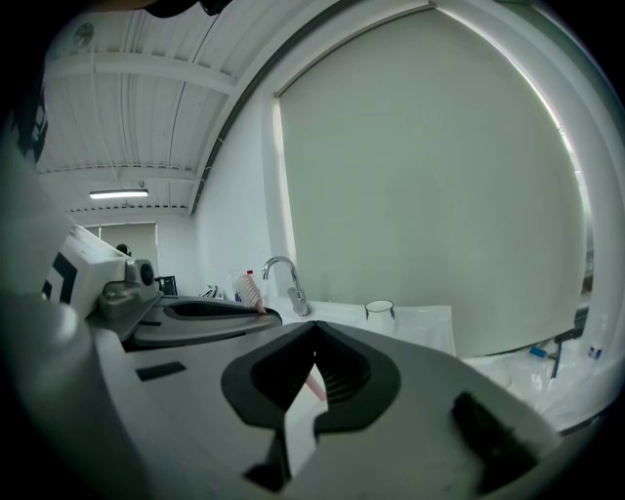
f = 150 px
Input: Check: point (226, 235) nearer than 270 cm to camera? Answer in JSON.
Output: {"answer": true}
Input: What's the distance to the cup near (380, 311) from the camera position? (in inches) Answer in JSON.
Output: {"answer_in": 13.4}
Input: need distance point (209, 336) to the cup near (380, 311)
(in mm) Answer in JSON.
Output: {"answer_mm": 369}
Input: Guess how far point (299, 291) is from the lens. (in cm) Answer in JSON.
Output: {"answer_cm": 56.0}
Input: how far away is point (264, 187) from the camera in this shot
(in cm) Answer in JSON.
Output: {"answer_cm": 85.0}
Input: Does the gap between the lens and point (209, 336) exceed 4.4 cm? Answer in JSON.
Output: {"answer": true}
